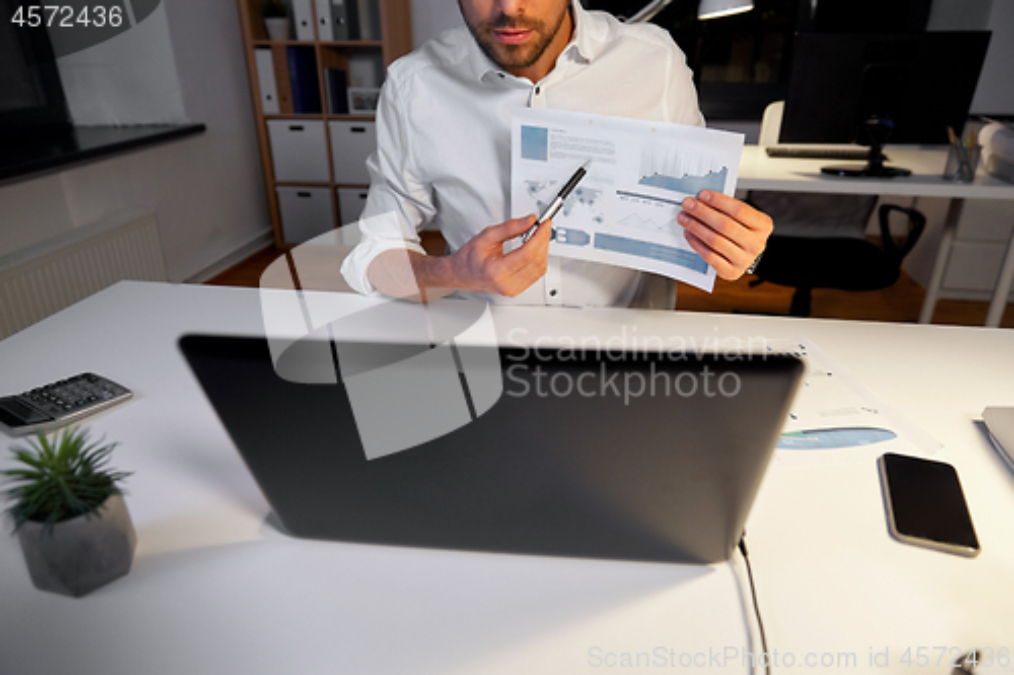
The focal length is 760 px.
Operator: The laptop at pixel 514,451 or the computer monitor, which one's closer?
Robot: laptop
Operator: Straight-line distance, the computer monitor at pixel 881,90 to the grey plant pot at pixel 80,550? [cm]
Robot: 180.5
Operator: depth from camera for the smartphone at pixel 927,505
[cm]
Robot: 62.3
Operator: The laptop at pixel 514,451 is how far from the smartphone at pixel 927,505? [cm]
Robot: 36.5
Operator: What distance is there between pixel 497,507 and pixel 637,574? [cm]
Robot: 12.1
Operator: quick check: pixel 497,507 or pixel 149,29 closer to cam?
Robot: pixel 497,507
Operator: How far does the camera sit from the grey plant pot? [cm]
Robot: 53.5
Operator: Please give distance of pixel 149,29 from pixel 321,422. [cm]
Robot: 215.8
